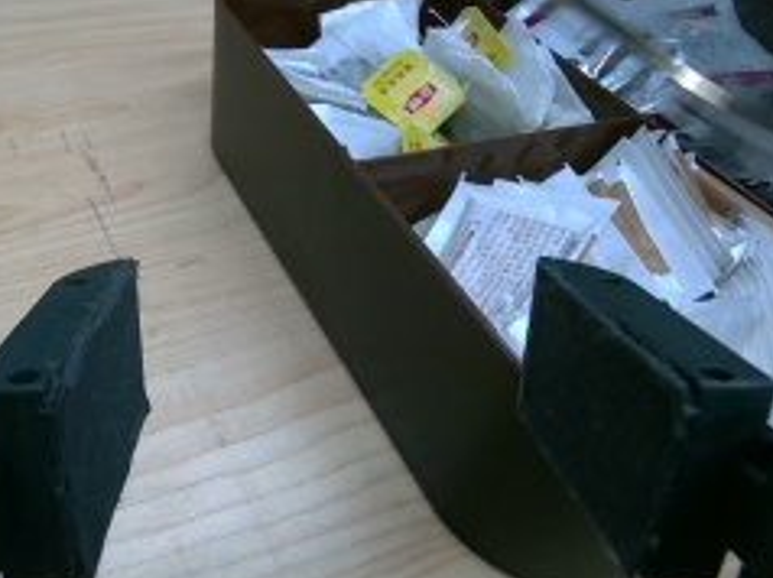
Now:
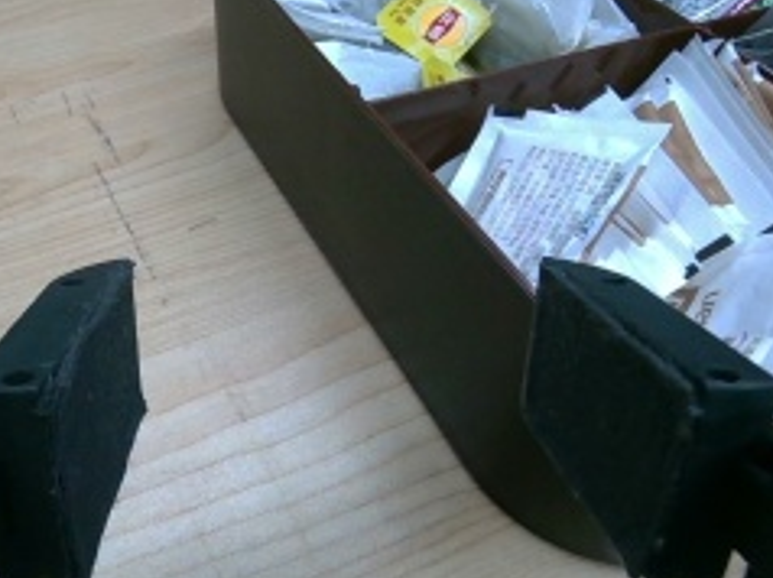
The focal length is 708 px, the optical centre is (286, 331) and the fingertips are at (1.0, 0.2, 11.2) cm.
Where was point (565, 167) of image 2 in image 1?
[527, 231]
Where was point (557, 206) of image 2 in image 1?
[519, 265]
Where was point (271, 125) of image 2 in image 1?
[259, 175]
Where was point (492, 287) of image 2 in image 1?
[462, 331]
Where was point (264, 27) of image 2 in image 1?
[260, 86]
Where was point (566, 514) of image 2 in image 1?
[528, 537]
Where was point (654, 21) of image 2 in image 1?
[607, 109]
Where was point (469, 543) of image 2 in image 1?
[429, 569]
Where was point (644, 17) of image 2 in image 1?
[599, 106]
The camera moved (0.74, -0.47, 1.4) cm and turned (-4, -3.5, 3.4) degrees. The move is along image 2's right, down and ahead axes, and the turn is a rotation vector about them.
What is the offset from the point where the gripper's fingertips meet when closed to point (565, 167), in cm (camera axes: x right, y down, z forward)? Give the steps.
In image 1: (527, 231)
Lens distortion: small
Without the rotation = (527, 231) rotated by (4, 3.5, -3.4) degrees = (572, 161)
Parallax in x = 572 - 565 = 7 px, too small to triangulate
Estimated depth ≈ 17.8 cm
Right of the camera = (x - centre x) * depth / focal length = (565 - 286) * 17.8 / 708 = 7.0 cm
Down from the camera = (y - centre y) * depth / focal length = (167 - 331) * 17.8 / 708 = -4.1 cm
Offset = (right, down, depth) - fingertips = (7.0, -4.1, 17.8) - (1.0, 0.2, 11.2) = (6.0, -4.3, 6.6) cm
If I closed now, would that point be between the fingertips? no
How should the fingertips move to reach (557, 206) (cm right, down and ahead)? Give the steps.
In image 1: (519, 265)
Lens distortion: small
Without the rotation = (519, 265) rotated by (4, 3.5, -3.4) degrees = (565, 197)
Parallax in y = 197 - 206 = -9 px, too small to triangulate
Estimated depth ≈ 17.7 cm
Right of the camera = (x - centre x) * depth / focal length = (557 - 286) * 17.7 / 708 = 6.8 cm
Down from the camera = (y - centre y) * depth / focal length = (206 - 331) * 17.7 / 708 = -3.1 cm
Offset = (right, down, depth) - fingertips = (6.8, -3.1, 17.7) - (1.0, 0.2, 11.2) = (5.8, -3.3, 6.5) cm
If I closed now, would that point be between the fingertips? no
